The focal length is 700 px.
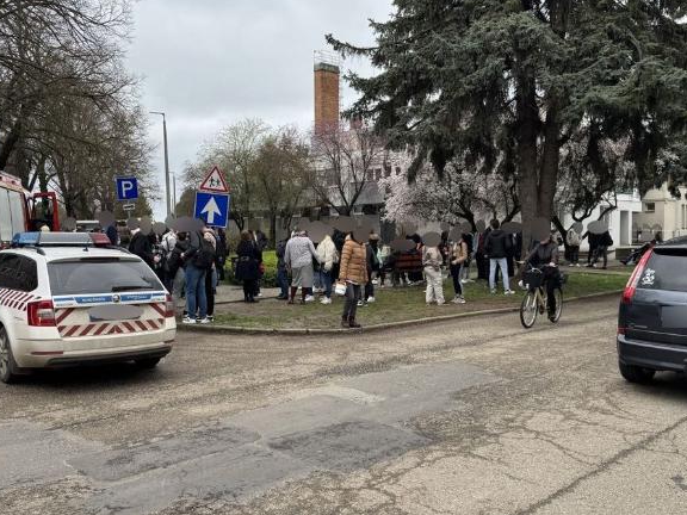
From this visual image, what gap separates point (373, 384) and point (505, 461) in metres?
2.61

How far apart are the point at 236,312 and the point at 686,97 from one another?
33.8 ft

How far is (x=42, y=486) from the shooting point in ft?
14.3

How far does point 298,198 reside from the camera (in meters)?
49.7

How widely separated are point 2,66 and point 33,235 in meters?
11.8

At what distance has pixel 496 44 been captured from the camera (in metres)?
15.7

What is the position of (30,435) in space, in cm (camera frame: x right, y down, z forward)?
(-254, 145, 549)

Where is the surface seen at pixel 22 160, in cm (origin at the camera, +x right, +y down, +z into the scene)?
(-1498, -454, 3151)

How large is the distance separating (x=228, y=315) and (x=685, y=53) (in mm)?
12879

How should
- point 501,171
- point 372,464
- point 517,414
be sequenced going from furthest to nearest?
point 501,171, point 517,414, point 372,464

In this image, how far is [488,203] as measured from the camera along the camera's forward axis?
39.1m

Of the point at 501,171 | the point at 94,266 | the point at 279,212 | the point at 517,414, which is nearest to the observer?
the point at 517,414

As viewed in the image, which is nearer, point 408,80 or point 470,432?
point 470,432

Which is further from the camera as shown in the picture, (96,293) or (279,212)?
(279,212)

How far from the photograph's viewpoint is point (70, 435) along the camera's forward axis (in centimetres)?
552

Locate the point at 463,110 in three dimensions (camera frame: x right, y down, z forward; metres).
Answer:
(2.86, -3.54, 17.06)

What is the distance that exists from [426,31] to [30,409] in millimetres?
15038

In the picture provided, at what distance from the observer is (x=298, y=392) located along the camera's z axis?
7130mm

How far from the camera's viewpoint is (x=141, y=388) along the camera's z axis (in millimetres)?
7334

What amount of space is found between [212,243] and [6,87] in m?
13.4

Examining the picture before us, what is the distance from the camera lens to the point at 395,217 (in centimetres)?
4195

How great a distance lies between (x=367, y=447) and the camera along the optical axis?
210 inches
